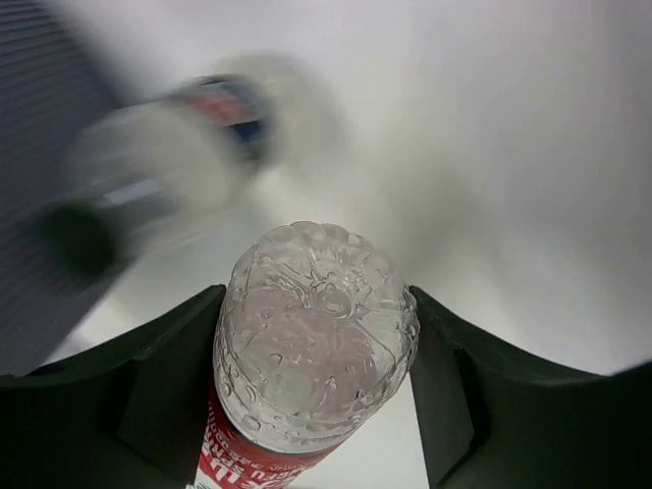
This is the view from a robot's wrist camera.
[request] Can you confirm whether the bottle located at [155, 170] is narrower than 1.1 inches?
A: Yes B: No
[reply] B
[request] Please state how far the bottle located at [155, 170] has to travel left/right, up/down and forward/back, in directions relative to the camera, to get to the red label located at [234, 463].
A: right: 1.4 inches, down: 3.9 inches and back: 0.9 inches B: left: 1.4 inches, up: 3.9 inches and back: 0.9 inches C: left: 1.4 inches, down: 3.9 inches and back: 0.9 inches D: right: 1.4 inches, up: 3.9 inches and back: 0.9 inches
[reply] A
